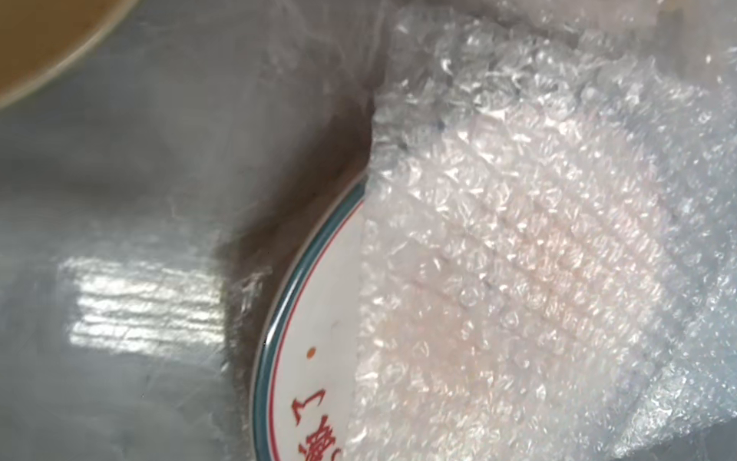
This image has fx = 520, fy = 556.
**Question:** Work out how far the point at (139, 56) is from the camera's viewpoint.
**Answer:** Approx. 13.0 cm

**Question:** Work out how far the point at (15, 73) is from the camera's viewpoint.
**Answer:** Approx. 10.8 cm

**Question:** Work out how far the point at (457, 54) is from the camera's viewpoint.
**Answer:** Approx. 14.2 cm

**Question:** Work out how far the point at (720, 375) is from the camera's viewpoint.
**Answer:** Approx. 26.9 cm

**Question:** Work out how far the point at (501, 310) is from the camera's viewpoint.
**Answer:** Approx. 16.5 cm

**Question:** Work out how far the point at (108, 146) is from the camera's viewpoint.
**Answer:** Approx. 13.4 cm

